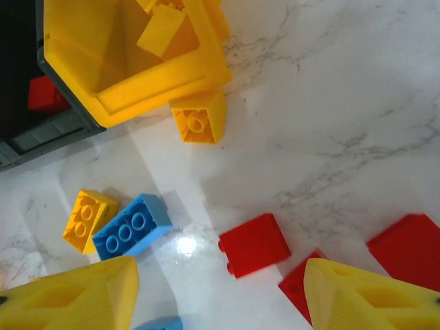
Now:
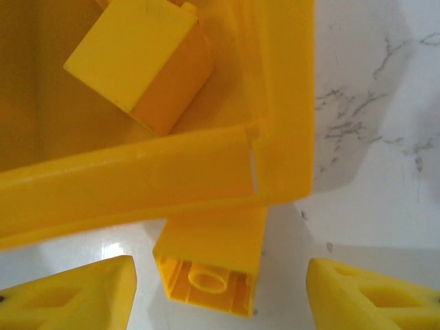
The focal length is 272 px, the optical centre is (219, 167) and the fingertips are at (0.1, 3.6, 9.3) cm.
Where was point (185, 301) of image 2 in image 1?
[190, 141]
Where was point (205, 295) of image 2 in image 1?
[197, 136]
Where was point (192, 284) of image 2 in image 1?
[191, 129]
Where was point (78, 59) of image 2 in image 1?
[142, 38]
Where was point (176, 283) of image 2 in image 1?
[185, 132]
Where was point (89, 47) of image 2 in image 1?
[146, 33]
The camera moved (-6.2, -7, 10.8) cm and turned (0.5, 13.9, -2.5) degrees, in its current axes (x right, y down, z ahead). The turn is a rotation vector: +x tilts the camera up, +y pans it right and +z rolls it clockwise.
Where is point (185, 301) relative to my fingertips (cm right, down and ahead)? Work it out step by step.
In image 1: (190, 141)
Lens distortion: small
With the camera's turn undone = (190, 141) rotated by (-0.5, -13.9, 2.5) degrees = (121, 139)
Shift in y = 139 - 301 = -162 px
Pixels from centre = 139 - 167 = -28 px
Depth = (focal length × move down - pixels from centre × move ahead) / shift = (272 × (-7) - (-28) × 10.8) / (-162) = (-1904 - (-302.4)) / (-162) = -1601.6 / (-162) = 9.9 cm
Right of the camera = (x - centre x) × depth / focal length = (185 - 219) × 9.9 / 272 = -1.2 cm
Down from the camera = (y - centre y) × depth / focal length = (301 - 167) × 9.9 / 272 = 4.9 cm
Offset = (right, down, depth) - fingertips = (-1.2, 4.9, 9.9) - (0.1, 3.6, 9.3) = (-1.3, 1.3, 0.6) cm
Between the fingers? maybe
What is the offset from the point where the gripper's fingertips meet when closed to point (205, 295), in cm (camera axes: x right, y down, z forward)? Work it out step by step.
In image 1: (197, 136)
Lens distortion: small
With the camera's turn undone = (197, 136) rotated by (-0.5, -13.9, 2.5) degrees = (129, 134)
Shift in y = 134 - 295 = -161 px
Pixels from centre = 134 - 167 = -33 px
Depth = (focal length × move down - pixels from centre × move ahead) / shift = (272 × (-7) - (-33) × 10.8) / (-161) = (-1904 - (-356.4)) / (-161) = -1547.6 / (-161) = 9.6 cm
Right of the camera = (x - centre x) × depth / focal length = (205 - 219) × 9.6 / 272 = -0.5 cm
Down from the camera = (y - centre y) × depth / focal length = (295 - 167) × 9.6 / 272 = 4.5 cm
Offset = (right, down, depth) - fingertips = (-0.5, 4.5, 9.6) - (0.1, 3.6, 9.3) = (-0.6, 0.9, 0.3) cm
Between the fingers? yes
